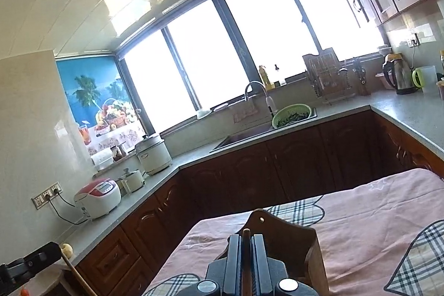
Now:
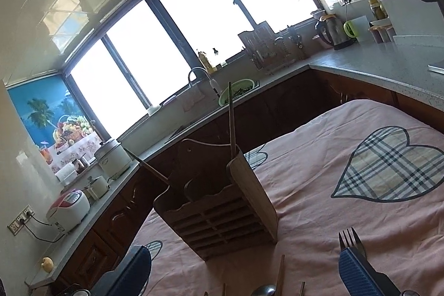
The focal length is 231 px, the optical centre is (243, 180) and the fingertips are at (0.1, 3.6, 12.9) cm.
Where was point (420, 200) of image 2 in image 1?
out of view
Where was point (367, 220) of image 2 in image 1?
out of view
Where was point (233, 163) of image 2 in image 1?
[312, 254]
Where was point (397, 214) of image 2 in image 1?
out of view
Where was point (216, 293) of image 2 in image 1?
out of view
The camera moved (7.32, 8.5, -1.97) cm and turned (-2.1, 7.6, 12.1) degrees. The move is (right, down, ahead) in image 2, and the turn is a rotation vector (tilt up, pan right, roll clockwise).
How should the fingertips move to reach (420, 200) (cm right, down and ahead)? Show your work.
Match in image 1: out of view, so can't triangulate
Depth ≈ 21.6 cm
Right of the camera ≈ 21.3 cm
Down from the camera ≈ 2.4 cm
From the fingertips = (right, down, depth) - fingertips = (21.3, 2.4, 21.6) - (0.1, 3.6, 12.9) = (21.2, -1.2, 8.7) cm
Between the fingers? no
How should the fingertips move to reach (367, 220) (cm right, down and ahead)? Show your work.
Match in image 1: out of view, so can't triangulate
Depth ≈ 25.4 cm
Right of the camera ≈ 15.4 cm
Down from the camera ≈ 4.9 cm
From the fingertips = (right, down, depth) - fingertips = (15.4, 4.9, 25.4) - (0.1, 3.6, 12.9) = (15.3, 1.3, 12.5) cm
Between the fingers? no
